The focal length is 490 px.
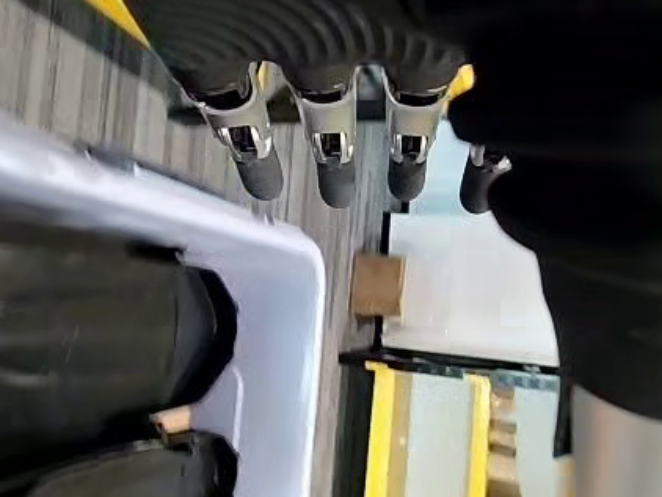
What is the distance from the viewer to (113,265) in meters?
0.31

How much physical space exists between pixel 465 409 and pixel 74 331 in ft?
4.75

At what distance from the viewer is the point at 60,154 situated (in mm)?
212

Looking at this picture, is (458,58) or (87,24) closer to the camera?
(458,58)

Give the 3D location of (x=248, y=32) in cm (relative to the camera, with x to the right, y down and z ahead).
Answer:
(-1.4, -3.6, 8.9)

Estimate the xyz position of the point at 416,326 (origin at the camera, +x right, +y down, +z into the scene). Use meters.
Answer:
(0.299, 0.274, 1.674)

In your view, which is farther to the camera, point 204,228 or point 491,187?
point 204,228

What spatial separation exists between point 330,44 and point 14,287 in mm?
229

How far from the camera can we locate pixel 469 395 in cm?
152.5

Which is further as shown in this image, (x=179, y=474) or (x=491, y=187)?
(x=179, y=474)

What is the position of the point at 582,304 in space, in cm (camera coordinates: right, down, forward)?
(3.2, 0.7, 6.0)

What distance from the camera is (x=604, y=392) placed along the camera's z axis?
0.06 m

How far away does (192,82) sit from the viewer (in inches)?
4.59

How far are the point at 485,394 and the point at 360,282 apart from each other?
0.52 meters

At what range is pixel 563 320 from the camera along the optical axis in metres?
0.06

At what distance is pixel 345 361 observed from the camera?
1.46m

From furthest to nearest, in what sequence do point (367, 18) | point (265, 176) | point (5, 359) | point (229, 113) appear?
point (5, 359) → point (265, 176) → point (229, 113) → point (367, 18)

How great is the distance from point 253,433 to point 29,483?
0.23 m

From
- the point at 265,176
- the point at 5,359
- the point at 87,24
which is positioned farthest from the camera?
the point at 87,24

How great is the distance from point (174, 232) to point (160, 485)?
0.647ft

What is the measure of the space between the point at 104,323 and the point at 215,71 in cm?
23.9

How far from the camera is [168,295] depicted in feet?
1.17

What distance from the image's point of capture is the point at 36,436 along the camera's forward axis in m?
0.26
